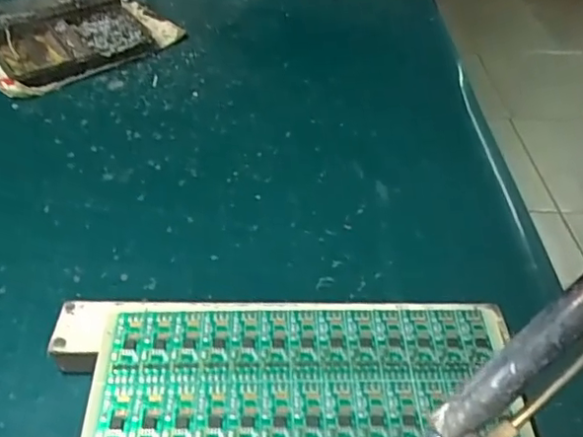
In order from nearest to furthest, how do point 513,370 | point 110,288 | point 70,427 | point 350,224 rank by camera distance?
point 513,370 → point 70,427 → point 110,288 → point 350,224

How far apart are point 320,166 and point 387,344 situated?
0.499 feet

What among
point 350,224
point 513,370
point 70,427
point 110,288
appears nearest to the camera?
point 513,370

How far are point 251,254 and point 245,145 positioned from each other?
0.302 feet

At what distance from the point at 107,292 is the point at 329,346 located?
122 millimetres

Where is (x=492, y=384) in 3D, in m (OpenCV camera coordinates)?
(0.060, 0.049, 0.177)

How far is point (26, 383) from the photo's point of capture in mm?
254

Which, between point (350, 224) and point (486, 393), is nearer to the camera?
point (486, 393)

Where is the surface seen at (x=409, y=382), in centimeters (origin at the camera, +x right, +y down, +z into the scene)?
(4.7, 6.5, 23.4)

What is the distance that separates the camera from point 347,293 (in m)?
0.301

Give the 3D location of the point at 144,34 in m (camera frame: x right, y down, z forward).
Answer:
(-0.116, -0.146, 0.453)

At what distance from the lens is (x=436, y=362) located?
0.788ft

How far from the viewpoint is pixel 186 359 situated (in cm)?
23.5

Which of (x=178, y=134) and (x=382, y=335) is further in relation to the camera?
(x=178, y=134)

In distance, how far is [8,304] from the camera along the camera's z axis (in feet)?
0.935

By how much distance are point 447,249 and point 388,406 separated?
12.7 cm

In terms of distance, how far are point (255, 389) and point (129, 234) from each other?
13.0 cm

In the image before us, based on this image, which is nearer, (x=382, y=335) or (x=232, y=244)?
(x=382, y=335)

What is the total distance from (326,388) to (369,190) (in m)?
0.153

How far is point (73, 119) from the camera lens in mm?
391

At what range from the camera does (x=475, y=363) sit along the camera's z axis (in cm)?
24.2

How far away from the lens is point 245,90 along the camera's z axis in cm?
42.5

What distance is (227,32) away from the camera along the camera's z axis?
1.596ft
